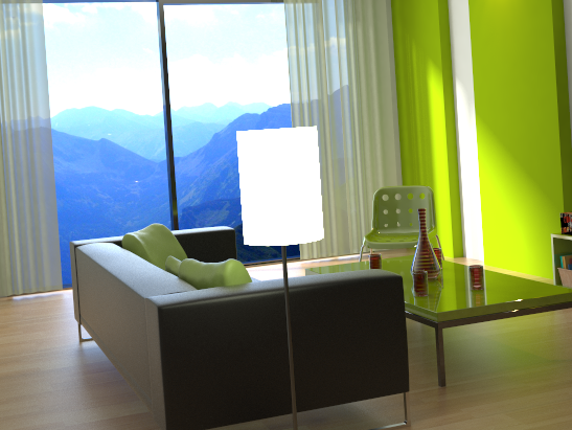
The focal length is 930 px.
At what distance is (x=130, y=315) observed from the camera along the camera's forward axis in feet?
13.2

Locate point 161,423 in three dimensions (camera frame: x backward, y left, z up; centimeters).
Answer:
(-355, 46, -77)

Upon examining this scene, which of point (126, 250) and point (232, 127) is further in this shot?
point (232, 127)

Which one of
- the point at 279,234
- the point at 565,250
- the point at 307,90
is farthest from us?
the point at 307,90

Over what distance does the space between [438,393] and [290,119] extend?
10440mm

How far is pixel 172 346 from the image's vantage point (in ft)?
11.3

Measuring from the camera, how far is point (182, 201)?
14465 millimetres

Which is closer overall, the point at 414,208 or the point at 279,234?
the point at 279,234

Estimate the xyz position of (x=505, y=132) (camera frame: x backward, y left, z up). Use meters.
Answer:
(-7.18, -1.72, 0.64)

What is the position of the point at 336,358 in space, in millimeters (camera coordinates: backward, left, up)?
(-3678, -197, -558)

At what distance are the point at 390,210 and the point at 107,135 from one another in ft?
26.8

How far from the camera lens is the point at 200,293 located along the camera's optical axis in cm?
360

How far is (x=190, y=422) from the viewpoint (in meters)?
3.50

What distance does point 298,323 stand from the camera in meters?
3.61

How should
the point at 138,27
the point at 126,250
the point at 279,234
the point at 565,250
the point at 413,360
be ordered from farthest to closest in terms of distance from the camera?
1. the point at 138,27
2. the point at 565,250
3. the point at 126,250
4. the point at 413,360
5. the point at 279,234

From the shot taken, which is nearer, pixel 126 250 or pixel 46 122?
pixel 126 250

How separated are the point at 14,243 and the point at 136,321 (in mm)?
4022

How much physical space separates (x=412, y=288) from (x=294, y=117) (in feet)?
12.2

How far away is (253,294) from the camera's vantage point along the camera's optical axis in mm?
3553

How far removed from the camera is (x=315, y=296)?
3635mm

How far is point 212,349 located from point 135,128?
36.2 ft

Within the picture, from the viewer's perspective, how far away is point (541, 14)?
6589mm

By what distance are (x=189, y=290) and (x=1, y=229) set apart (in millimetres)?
4248
